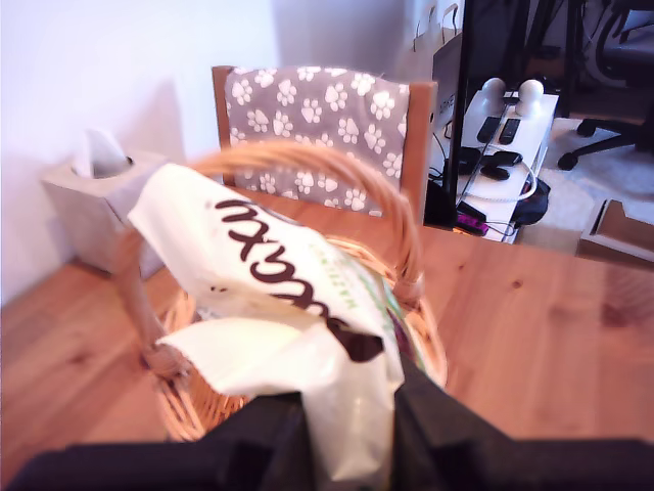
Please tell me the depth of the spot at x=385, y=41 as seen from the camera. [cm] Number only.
131.9

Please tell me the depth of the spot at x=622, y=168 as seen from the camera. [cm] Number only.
221.7

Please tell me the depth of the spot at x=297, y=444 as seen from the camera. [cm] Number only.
8.9

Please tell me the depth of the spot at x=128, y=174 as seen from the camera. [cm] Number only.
52.2

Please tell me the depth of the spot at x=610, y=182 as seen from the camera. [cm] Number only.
212.2

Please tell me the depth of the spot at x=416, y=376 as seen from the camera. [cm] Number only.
10.4

